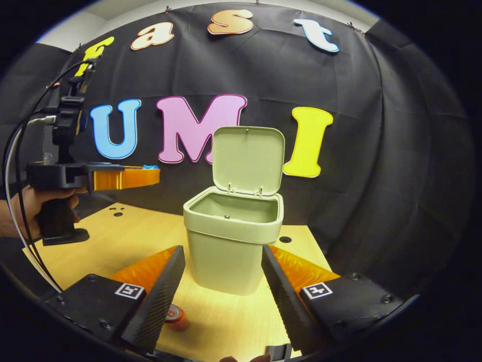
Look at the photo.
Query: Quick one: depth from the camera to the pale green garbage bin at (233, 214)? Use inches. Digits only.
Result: 20.3
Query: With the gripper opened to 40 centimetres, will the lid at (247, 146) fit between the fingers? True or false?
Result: True
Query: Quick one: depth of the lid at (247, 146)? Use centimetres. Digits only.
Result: 43.3
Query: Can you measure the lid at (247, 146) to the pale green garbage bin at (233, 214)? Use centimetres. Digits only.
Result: 23.8
